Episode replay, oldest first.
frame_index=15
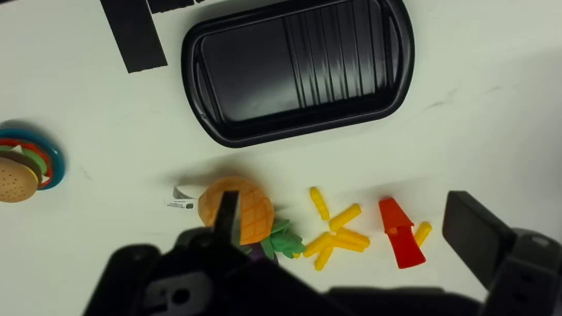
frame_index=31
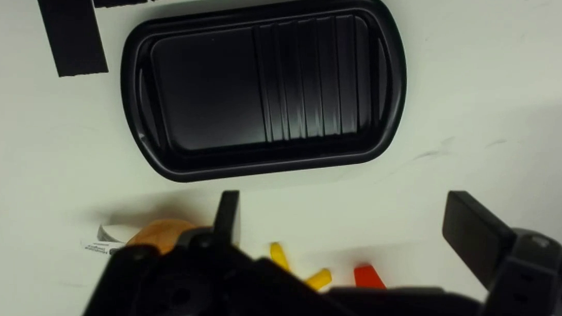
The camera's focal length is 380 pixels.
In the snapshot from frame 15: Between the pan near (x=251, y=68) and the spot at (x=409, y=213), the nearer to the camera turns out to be the pan near (x=251, y=68).
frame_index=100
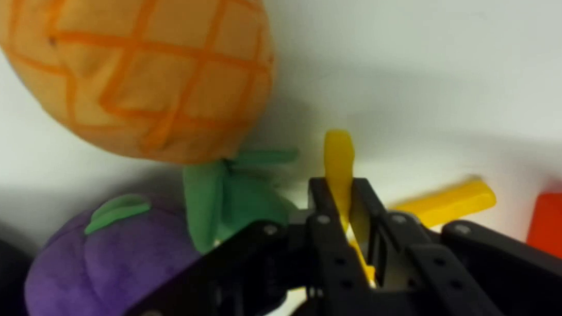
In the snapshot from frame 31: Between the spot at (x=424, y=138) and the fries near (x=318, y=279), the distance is 20 cm.
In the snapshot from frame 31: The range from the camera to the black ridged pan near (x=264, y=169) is 37 cm.
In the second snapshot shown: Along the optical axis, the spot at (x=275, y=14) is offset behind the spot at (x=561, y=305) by 21 cm.
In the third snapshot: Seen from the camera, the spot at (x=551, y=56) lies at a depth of 18 cm.
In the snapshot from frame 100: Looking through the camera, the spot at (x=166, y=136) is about 11 cm away.
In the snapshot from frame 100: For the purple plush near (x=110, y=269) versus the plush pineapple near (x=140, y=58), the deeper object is the purple plush.
